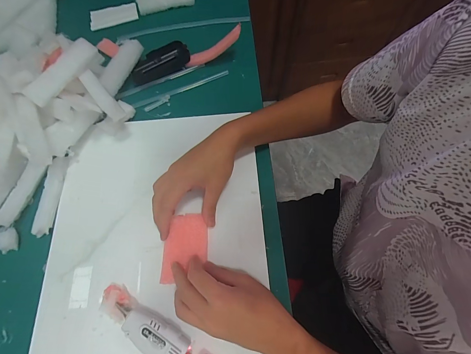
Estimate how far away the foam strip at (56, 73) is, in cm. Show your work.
Opposite edges: (31, 100), (92, 44)
True span ~ 11.9 cm
Span in pixels = sqrt((92 - 31)**2 + (100 - 44)**2) = 83 px
Focal length ~ 260 px
Depth = focal length * true span / span in pixels = 260 * 11.9 / 83 = 37.3 cm
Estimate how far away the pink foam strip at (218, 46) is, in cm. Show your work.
Opposite edges: (186, 67), (240, 30)
True span ~ 11.6 cm
Span in pixels = sqrt((240 - 186)**2 + (67 - 30)**2) = 65 px
Depth = focal length * true span / span in pixels = 260 * 11.6 / 65 = 46.4 cm
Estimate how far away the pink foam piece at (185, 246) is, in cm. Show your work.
Opposite edges: (181, 214), (173, 283)
True span ~ 9.3 cm
Span in pixels = sqrt((181 - 173)**2 + (283 - 214)**2) = 69 px
Depth = focal length * true span / span in pixels = 260 * 9.3 / 69 = 35.0 cm
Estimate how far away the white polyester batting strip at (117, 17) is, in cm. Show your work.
Opposite edges: (90, 22), (137, 12)
True span ~ 10.4 cm
Span in pixels = sqrt((137 - 90)**2 + (22 - 12)**2) = 48 px
Depth = focal length * true span / span in pixels = 260 * 10.4 / 48 = 56.3 cm
